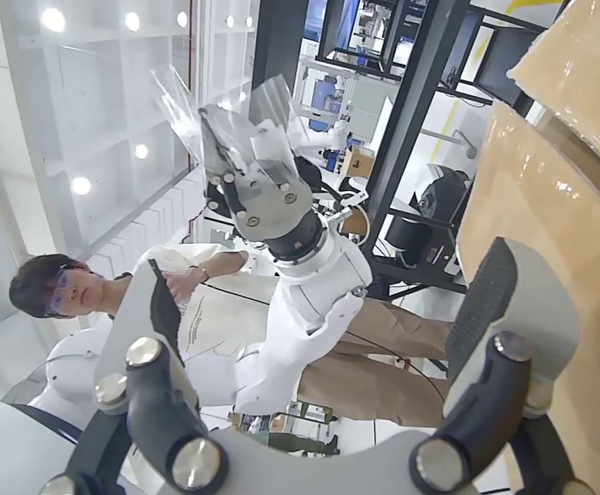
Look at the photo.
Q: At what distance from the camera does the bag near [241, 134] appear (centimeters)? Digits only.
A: 24.4
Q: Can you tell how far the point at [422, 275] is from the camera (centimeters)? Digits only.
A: 138.8
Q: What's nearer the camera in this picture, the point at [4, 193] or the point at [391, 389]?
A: point at [391, 389]
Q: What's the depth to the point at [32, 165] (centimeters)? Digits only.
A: 363.7
